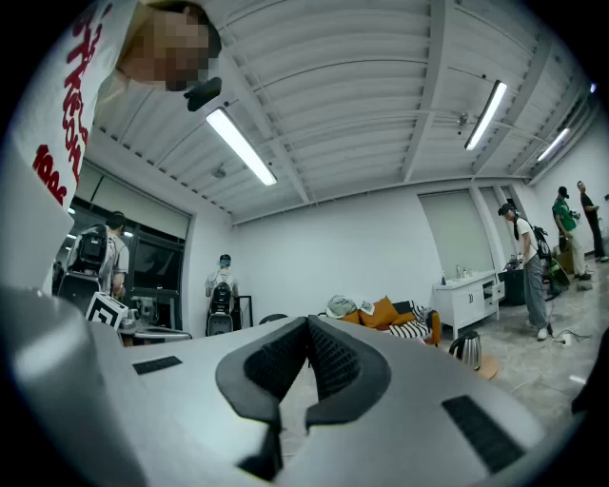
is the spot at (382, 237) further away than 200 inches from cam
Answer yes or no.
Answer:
no
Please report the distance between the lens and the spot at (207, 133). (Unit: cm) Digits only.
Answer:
133.3
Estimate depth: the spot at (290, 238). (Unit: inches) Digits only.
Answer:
115.9
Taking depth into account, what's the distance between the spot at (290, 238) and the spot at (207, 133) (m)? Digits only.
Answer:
2.237
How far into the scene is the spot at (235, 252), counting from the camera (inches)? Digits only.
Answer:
127.4
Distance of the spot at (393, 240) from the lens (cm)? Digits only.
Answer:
235.3
